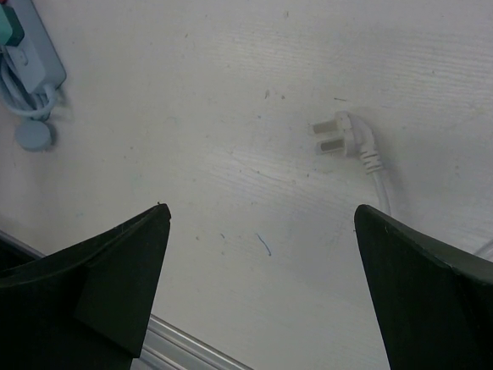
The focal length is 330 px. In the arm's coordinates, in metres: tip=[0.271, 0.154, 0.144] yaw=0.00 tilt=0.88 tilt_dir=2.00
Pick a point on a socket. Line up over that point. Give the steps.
Socket: at (39, 67)
Where the gripper would land: (336, 179)
Gap right in the picture ≈ -0.331 m
Gap up in the picture ≈ 0.111 m
Picture right, in the arm's axes = (cos(yaw), sin(yaw)) = (cos(0.00), sin(0.00)) = (1.000, 0.000)
Picture up, in the arm's axes = (-sin(yaw), cos(yaw)) = (0.000, 1.000)
Move = gap right × picture right + gap up × picture up = -0.331 × (1.000, 0.000) + 0.111 × (0.000, 1.000) = (-0.331, 0.111) m
Target = tip + move = (0.271, 0.154) + (-0.331, 0.111) = (-0.060, 0.265) m
Distance to move = √((-0.331)² + 0.111²) = 0.349 m
Lined up before the move (within 0.02 m)? 0.349 ≥ 0.02, so no
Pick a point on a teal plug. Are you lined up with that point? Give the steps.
Teal plug: at (5, 30)
Where the gripper would land: (336, 179)
Gap right in the picture ≈ -0.354 m
Gap up in the picture ≈ 0.148 m
Picture right, in the arm's axes = (cos(yaw), sin(yaw)) = (cos(0.00), sin(0.00)) = (1.000, 0.000)
Picture up, in the arm's axes = (-sin(yaw), cos(yaw)) = (0.000, 1.000)
Move = gap right × picture right + gap up × picture up = -0.354 × (1.000, 0.000) + 0.148 × (0.000, 1.000) = (-0.354, 0.148) m
Target = tip + move = (0.271, 0.154) + (-0.354, 0.148) = (-0.083, 0.302) m
Distance to move = √((-0.354)² + 0.148²) = 0.384 m
Lined up (within 0.02 m)? 0.384 ≥ 0.02, so no
